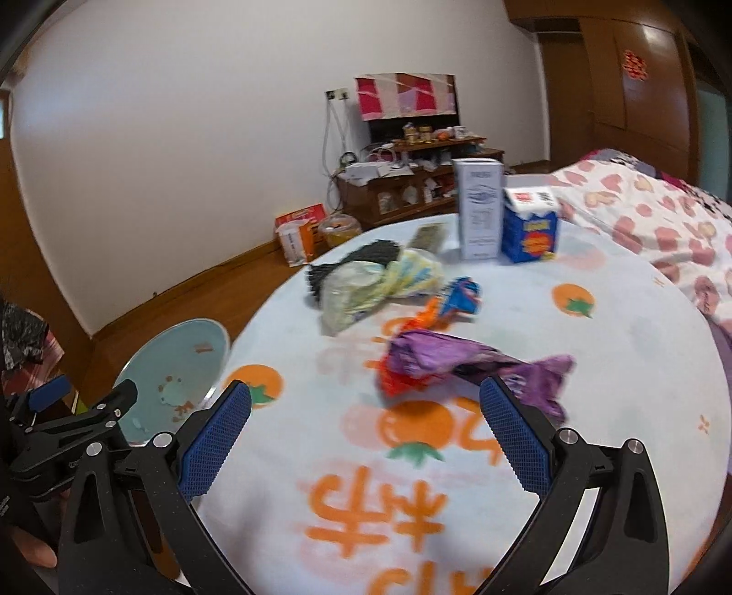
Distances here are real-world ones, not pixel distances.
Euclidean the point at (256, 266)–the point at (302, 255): 407 millimeters
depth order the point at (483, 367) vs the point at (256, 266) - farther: the point at (256, 266)
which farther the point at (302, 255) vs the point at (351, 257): the point at (302, 255)
